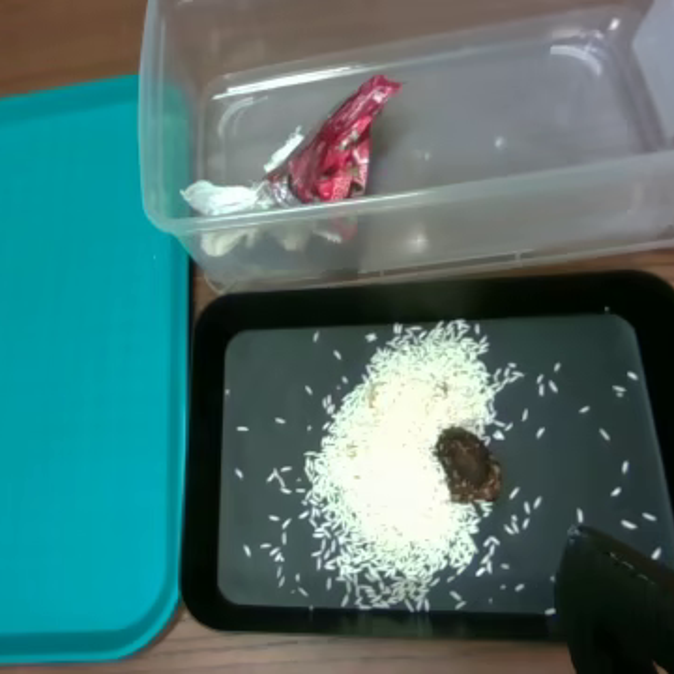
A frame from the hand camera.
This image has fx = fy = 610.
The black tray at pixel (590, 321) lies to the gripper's right.
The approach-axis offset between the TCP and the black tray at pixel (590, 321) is 26.2 cm.
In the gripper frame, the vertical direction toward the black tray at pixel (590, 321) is down.
